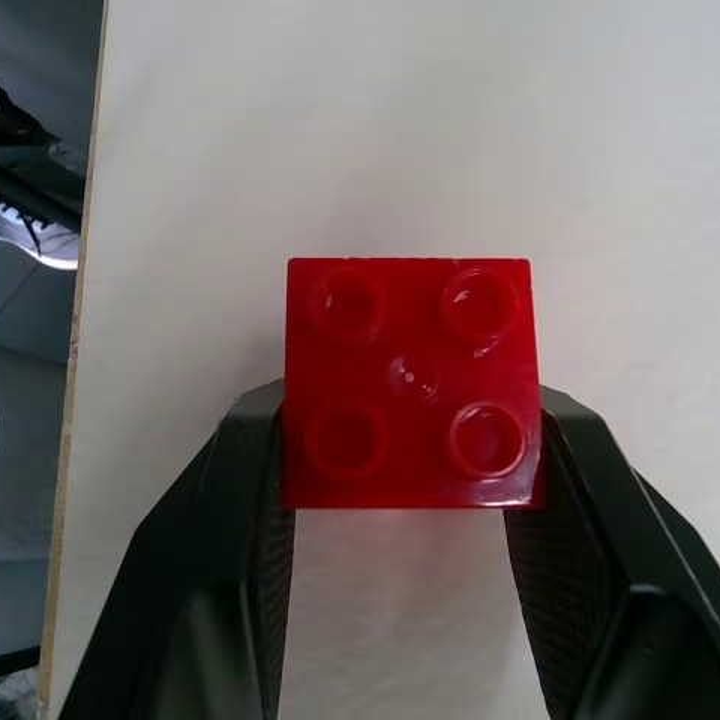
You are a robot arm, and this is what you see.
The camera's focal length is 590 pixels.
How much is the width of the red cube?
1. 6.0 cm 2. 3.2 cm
2.
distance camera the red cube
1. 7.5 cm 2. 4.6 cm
1.
